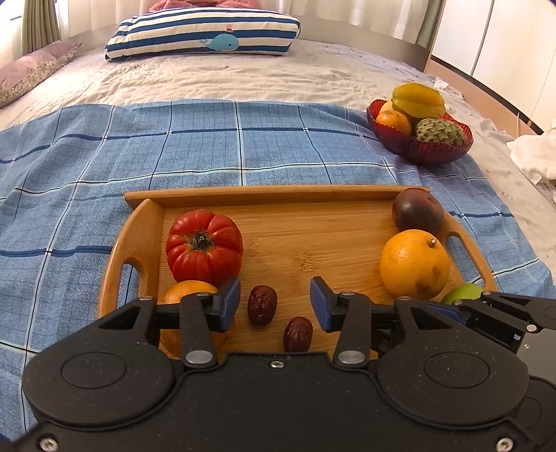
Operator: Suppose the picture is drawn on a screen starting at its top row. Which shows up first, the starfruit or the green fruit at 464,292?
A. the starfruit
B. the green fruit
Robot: A
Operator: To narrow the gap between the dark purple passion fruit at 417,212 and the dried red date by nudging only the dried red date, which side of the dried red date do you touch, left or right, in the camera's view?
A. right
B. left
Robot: B
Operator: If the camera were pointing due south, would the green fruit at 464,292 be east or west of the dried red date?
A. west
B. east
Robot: A
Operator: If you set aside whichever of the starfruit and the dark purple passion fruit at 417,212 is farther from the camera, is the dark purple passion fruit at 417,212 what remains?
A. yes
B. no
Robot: A
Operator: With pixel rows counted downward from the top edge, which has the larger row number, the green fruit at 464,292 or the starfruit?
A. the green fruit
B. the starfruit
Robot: A
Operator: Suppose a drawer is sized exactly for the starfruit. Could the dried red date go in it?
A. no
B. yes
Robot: B
